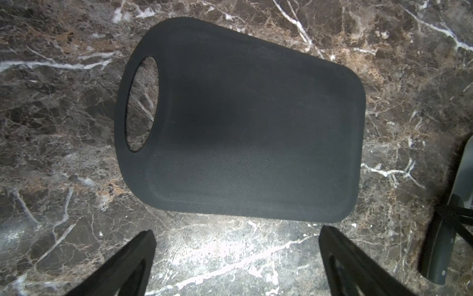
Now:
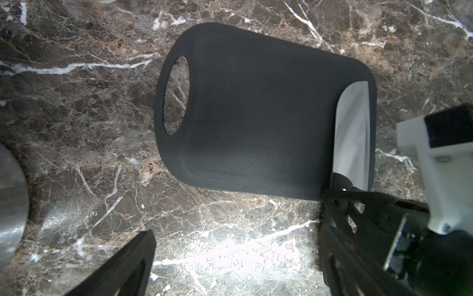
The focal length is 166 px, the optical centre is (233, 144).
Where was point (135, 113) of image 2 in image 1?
[91, 125]
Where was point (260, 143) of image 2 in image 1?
[239, 160]
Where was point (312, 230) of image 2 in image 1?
[293, 251]
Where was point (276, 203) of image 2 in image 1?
[256, 224]
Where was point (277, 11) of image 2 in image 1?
[263, 8]
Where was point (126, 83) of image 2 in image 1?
[79, 88]
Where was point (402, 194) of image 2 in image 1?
[384, 210]
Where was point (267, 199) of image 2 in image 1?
[245, 221]
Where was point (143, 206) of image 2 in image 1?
[101, 233]
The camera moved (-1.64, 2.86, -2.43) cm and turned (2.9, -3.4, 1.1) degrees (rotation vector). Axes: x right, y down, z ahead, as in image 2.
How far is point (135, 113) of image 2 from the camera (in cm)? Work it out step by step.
In image 1: (91, 125)
Lens distortion: small
Corrected for the turn = (91, 125) rotated by (-2.9, 3.4, -1.1) degrees = (108, 137)
Parallax in x = 108 - 135 = -27 px
Pixels from centre = 108 - 233 = -125 px
Depth = (focal length * move right - pixels from centre * move ahead) / parallax = (166 * (-1.64) - (-125) * (-2.43)) / (-27) = (-272.24 - 303.75) / (-27) = -575.99 / (-27) = 21.3 cm
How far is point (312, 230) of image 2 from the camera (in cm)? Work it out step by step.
In image 1: (293, 251)
Lens distortion: small, but non-square pixels can throw off triangulation
Depth ~ 22.9 cm
